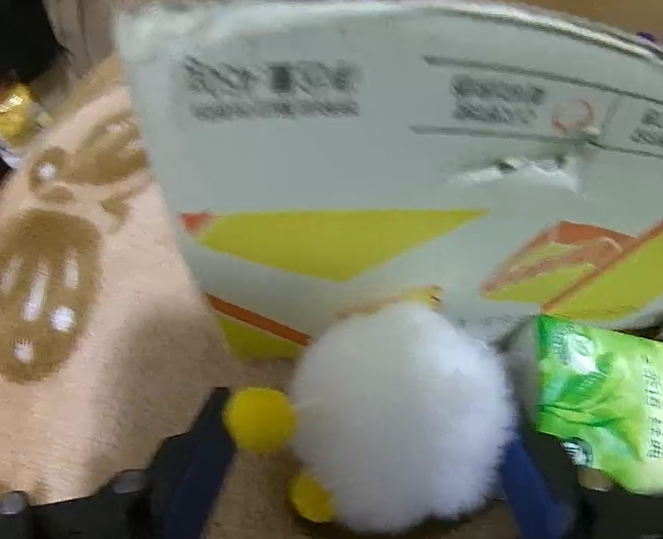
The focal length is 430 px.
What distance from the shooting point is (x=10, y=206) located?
8.24 inches

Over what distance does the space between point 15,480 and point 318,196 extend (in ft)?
0.53

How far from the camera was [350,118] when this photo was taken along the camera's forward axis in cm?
6.4

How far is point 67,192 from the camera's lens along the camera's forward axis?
208mm

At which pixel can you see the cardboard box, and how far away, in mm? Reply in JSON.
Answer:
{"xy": [439, 161], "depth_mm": 72}

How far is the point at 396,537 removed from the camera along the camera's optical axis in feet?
0.36

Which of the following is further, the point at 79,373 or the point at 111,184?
the point at 111,184

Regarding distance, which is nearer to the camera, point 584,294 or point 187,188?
point 187,188

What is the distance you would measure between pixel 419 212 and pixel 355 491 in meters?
0.06

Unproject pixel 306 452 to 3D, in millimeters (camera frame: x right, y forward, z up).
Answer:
(-6, 94, -42)

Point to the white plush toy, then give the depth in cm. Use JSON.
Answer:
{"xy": [403, 421], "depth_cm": 8.5}

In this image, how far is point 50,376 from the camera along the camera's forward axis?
0.15 m

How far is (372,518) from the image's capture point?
89 millimetres

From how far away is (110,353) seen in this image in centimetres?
15.2

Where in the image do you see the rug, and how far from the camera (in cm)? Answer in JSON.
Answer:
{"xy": [52, 386], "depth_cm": 14.5}

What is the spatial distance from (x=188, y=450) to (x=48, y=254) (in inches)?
6.21

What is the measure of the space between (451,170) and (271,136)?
0.104 ft

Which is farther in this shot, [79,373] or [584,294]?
[79,373]

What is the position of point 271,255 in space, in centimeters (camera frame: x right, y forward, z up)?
(-1.3, 9.1, 0.3)

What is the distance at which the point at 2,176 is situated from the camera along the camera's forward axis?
849 millimetres
